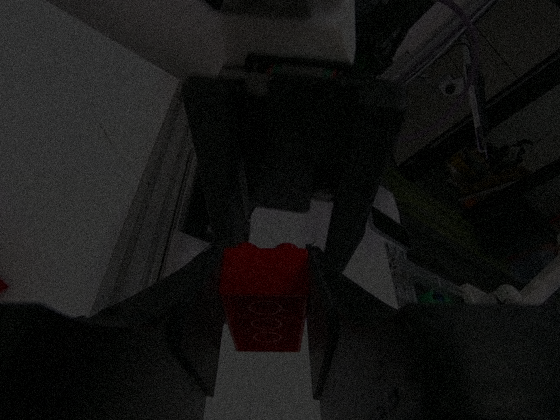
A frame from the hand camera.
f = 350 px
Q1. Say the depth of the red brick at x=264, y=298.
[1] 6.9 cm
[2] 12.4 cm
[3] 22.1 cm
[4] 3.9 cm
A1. 2

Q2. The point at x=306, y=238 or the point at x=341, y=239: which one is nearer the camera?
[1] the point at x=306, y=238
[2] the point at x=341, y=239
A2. 2

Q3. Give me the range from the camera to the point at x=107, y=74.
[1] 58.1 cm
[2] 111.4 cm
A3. 1

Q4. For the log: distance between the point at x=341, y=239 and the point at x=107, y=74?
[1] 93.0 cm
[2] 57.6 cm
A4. 2

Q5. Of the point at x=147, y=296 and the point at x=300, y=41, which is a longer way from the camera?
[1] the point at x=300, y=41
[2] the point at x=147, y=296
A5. 1

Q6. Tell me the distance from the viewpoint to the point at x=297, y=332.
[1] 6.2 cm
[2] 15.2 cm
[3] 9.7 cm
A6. 2

